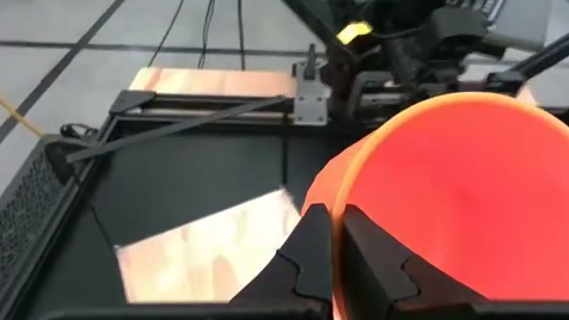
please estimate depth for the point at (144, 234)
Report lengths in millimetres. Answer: 479 millimetres
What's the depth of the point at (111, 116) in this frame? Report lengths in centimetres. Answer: 61.7 centimetres
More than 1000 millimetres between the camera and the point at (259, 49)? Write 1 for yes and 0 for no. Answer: 1
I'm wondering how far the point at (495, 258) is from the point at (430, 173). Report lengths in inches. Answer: 1.5 inches
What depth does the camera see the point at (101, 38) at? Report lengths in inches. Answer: 102.4 inches
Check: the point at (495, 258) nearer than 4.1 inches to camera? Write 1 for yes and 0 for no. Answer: 0
